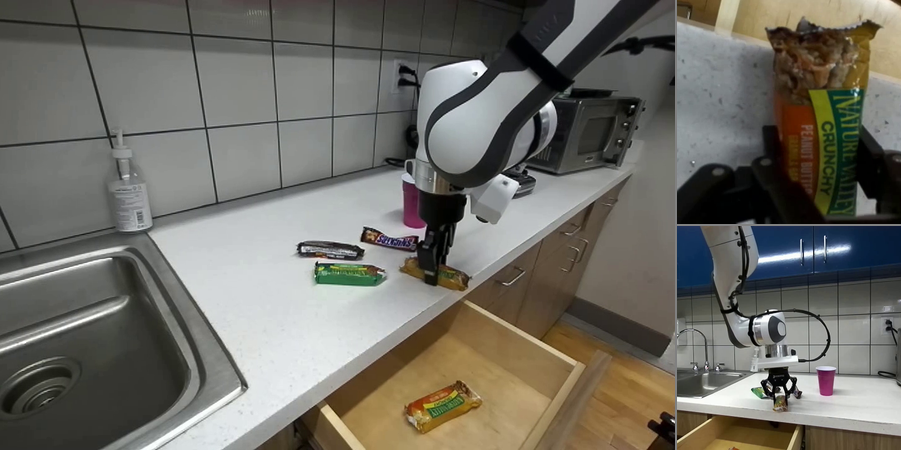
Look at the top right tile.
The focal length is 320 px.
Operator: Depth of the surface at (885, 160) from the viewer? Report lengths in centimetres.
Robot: 12.7
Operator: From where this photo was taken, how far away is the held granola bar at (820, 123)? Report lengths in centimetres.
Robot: 14.1
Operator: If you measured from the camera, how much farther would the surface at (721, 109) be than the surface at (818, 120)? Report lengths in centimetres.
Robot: 2.8
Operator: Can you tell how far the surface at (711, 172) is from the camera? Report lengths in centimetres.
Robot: 11.7
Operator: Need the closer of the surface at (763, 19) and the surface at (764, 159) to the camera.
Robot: surface at (764, 159)
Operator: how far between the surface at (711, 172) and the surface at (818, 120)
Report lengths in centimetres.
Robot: 5.1
